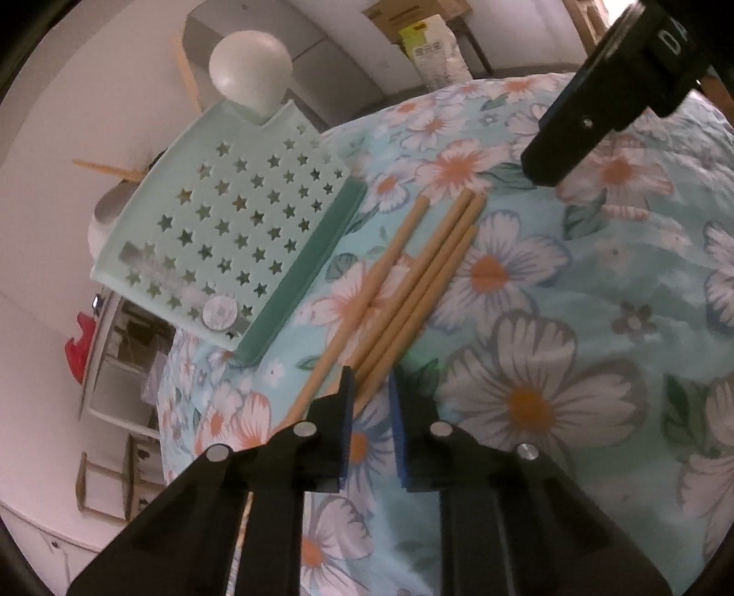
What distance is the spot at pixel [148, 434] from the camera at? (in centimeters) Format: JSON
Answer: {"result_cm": 94}
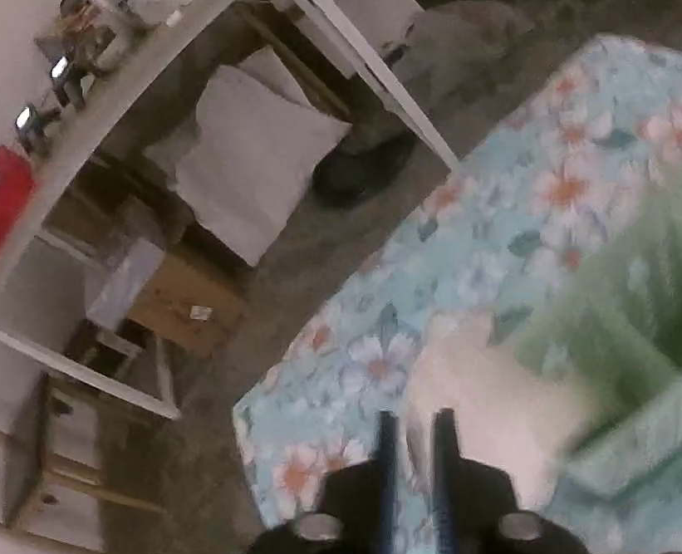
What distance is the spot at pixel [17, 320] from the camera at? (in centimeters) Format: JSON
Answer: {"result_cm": 175}
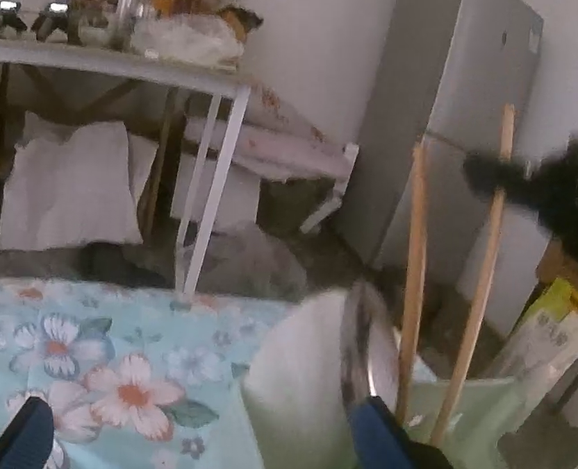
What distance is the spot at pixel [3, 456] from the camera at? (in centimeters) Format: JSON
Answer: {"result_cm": 6}
